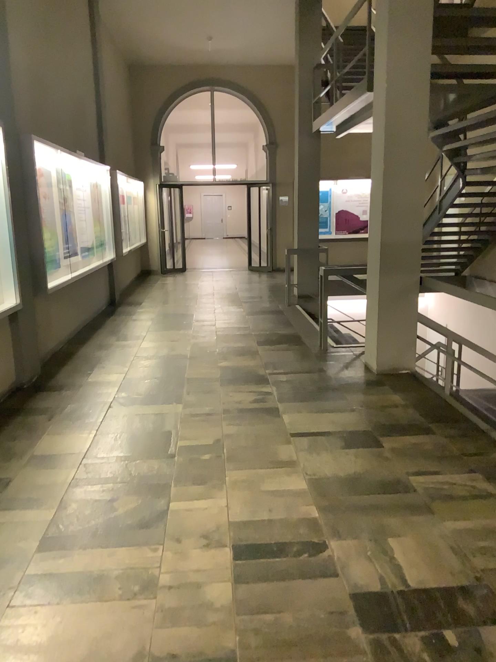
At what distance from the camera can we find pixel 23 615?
2076 millimetres

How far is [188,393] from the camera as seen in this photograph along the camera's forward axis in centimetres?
459

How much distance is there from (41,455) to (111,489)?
711 mm

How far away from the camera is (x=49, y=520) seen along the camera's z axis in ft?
8.95

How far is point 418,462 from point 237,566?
1.44 meters

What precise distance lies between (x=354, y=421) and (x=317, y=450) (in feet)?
1.84

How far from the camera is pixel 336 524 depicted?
2.64 meters

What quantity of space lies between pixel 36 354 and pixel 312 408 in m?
2.48

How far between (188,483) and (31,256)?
2.66 meters

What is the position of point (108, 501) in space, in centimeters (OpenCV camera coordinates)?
(-73, 94, 288)

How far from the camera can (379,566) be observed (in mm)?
2318

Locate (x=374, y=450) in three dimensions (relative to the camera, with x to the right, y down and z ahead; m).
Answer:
(0.81, 0.80, 3.47)

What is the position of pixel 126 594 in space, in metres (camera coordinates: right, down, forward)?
(-0.48, 1.08, 2.19)

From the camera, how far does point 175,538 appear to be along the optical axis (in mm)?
2561

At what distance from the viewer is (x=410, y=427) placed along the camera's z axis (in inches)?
151

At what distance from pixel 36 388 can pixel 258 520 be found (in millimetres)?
2853

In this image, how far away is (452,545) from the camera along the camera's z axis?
8.07 ft

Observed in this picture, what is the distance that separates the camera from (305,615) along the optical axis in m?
2.05
